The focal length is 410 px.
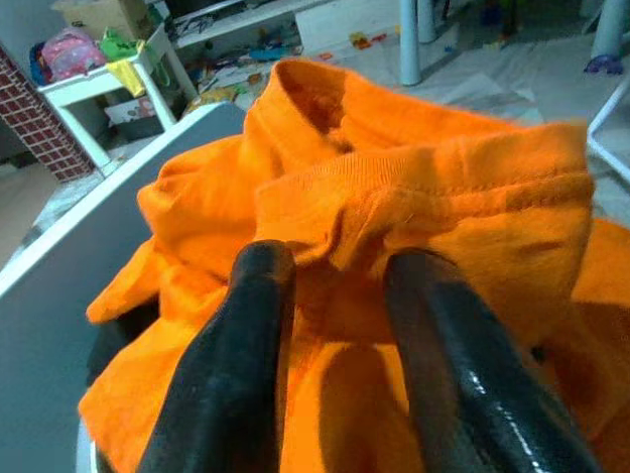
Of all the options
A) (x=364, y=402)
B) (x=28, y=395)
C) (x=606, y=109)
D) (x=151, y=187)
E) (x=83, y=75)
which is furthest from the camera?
(x=83, y=75)

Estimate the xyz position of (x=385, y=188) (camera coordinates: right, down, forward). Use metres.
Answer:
(0.016, -0.011, 0.095)

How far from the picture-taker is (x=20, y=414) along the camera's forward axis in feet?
0.886

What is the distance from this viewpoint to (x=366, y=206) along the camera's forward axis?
94 mm

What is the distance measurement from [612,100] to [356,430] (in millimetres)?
1037

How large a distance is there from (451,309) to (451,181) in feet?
0.132

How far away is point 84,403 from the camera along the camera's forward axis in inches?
8.14

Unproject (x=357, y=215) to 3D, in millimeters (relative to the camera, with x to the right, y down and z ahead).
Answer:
(10, -5, 95)

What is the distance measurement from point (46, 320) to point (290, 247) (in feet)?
0.850

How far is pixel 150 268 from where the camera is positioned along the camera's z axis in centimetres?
24.2

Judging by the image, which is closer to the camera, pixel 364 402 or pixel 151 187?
pixel 364 402

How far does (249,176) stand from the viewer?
0.172 metres

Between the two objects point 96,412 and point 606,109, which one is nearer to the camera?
point 96,412

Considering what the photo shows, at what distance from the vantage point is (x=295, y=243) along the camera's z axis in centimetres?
10.5

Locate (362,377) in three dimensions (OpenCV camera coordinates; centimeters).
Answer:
(1.4, 4.1, 11.8)

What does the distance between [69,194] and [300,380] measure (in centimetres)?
187.2

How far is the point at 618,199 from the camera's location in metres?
0.929

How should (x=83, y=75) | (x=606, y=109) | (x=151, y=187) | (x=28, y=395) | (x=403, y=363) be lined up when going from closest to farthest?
(x=403, y=363)
(x=151, y=187)
(x=28, y=395)
(x=606, y=109)
(x=83, y=75)

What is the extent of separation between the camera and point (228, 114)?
40.4 centimetres

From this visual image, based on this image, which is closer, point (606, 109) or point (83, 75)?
point (606, 109)

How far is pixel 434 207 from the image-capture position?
98 millimetres

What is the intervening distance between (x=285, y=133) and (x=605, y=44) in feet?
5.216

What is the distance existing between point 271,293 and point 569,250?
2.76 inches
